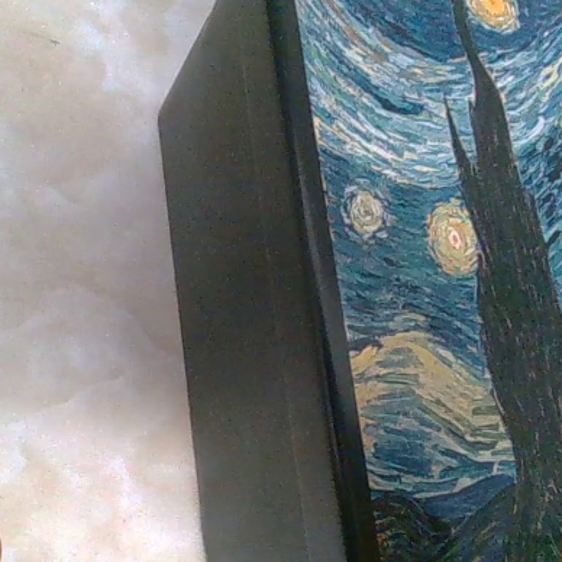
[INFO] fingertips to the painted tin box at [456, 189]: Right: 3.6 cm, then up: 4.5 cm, then forward: 4.9 cm.
